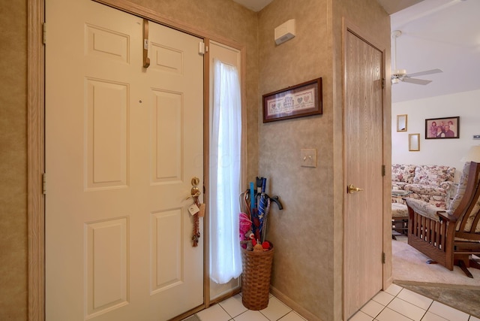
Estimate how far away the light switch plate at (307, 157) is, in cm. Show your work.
Opposite edges: (309, 148), (308, 167)
Physical size ~ 14.0 cm
Apparent size = sqrt((309 - 308)**2 + (167 - 148)**2) = 19 px
Focal length ~ 220 px
Depth = focal length * physical size / apparent size = 220 * 14.0 / 19 = 162.1 cm
